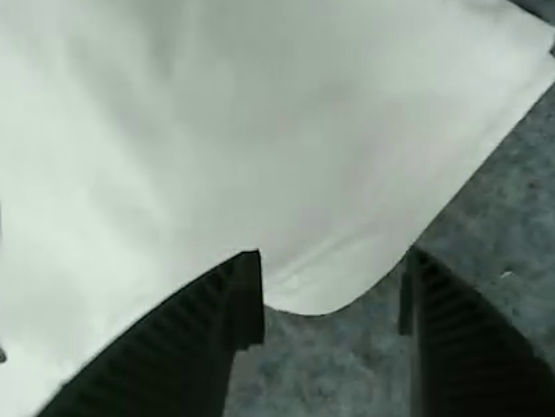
How much distance separates the camera from the spot at pixel (292,291)? Use centimeters. No need to be exact. Return JSON.
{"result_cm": 20}

8.5 cm: is the spot at pixel (143,64) farther than that from the camera? Return JSON.
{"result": true}

What distance separates the spot at pixel (553,299) from the camera? Use centimeters. No need to be exact. Return JSON.
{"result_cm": 19}

Less than 8 cm between the lens and the spot at pixel (254,16)? Return JSON.
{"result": false}

Quick one: depth of the spot at pixel (169,83)? Use centimeters. No need to be exact. Return JSON.
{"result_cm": 19}

Given 10 cm, is the spot at pixel (441,41) nearer the camera than that? Return JSON.
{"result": false}

Please tell me the depth of the spot at pixel (107,239) as seen from the camera. Use centimeters. No need to be exact. Return JSON.
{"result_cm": 21}

